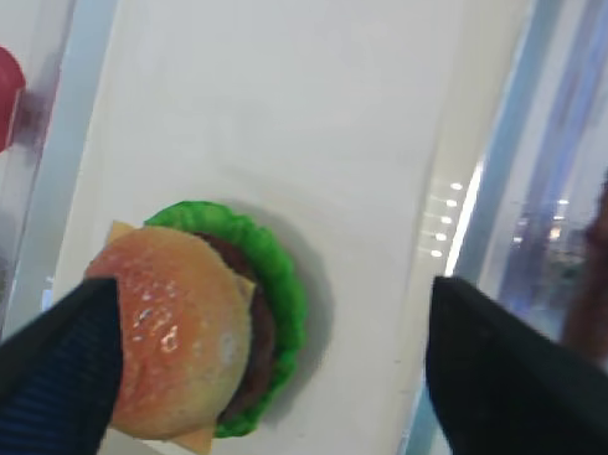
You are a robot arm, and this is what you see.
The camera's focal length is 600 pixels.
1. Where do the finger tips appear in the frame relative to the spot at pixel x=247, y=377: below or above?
above
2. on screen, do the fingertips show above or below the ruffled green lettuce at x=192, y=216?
below
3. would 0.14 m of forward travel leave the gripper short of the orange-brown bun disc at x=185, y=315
no
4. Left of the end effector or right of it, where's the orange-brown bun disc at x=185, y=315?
left
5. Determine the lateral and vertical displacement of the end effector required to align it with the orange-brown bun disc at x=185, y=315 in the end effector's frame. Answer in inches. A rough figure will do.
left 1 in, down 3 in
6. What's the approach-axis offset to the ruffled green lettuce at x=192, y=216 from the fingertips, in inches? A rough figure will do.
around 7 in
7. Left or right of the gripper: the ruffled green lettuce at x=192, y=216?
left
